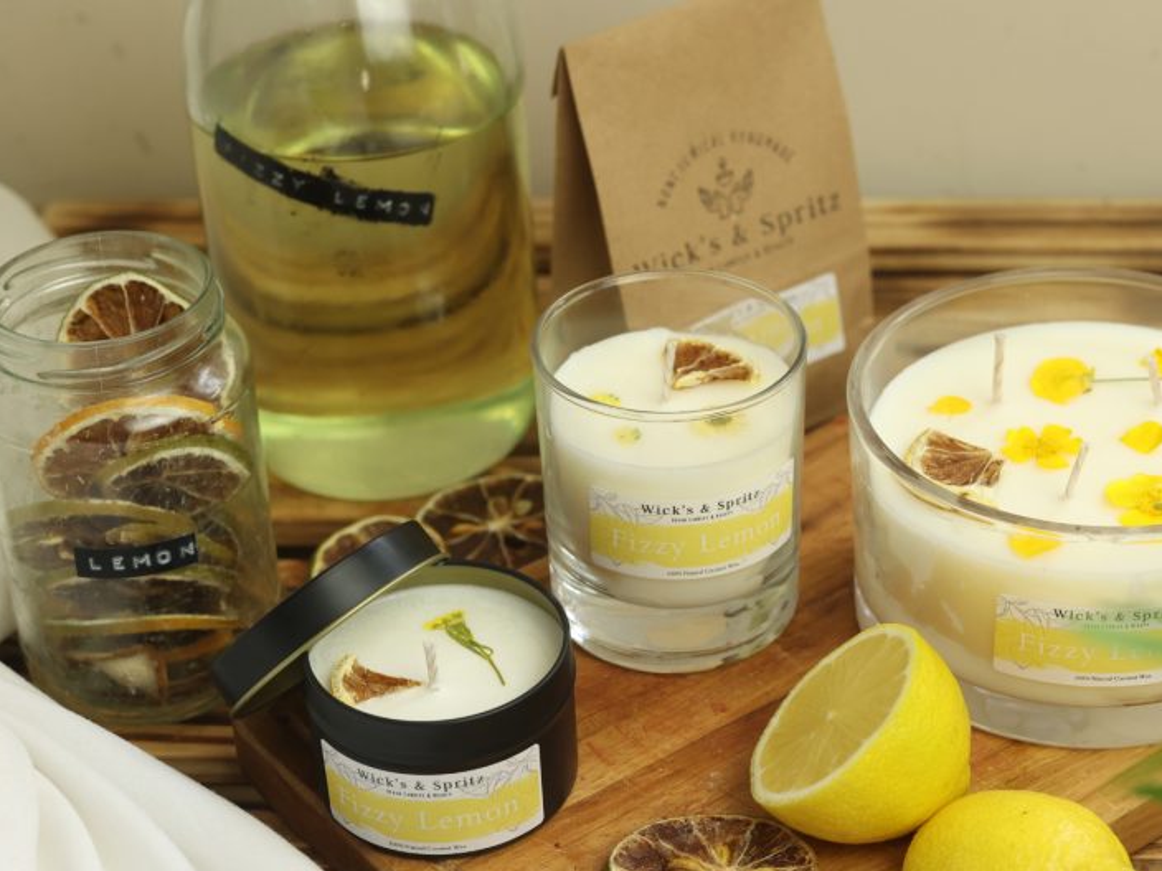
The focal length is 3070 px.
(1) What's the spatial distance between the large glass candle at (1086,497) and the jar lid at (316,617)? (in centimeters) Format: JSON
Solution: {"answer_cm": 22.7}
(2) Estimate how far from the lens point (606,449) is. (in centimeters) Format: JSON
Solution: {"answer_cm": 90.4}
(3) Is the glass jar at (122,475) less than 180 cm from the camera? Format: JSON
Solution: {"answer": true}
(4) From this vantage point, how far off is the jar lid at (316,617)? (in centimeters) Format: JSON
Solution: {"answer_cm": 87.3}
(5) Find the distance between point (195,673) and the camera. (in centimeters) Format: JSON
Solution: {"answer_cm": 95.1}
